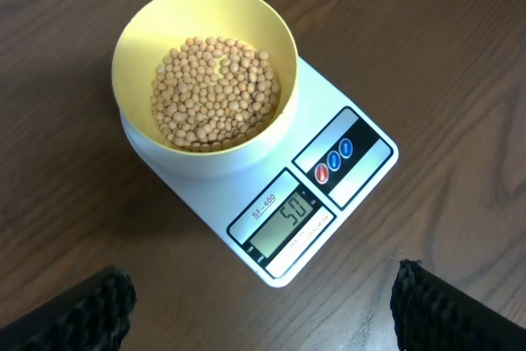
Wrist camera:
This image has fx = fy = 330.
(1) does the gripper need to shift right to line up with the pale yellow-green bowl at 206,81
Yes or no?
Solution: no
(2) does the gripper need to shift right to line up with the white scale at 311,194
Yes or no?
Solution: yes
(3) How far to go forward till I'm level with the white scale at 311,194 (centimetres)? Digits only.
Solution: 15
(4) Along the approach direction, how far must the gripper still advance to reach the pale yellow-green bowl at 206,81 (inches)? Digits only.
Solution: 7
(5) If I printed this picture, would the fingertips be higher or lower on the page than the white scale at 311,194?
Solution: lower
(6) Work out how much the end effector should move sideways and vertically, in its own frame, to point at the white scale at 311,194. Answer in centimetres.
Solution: right 4; down 6
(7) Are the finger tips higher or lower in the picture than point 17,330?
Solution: higher
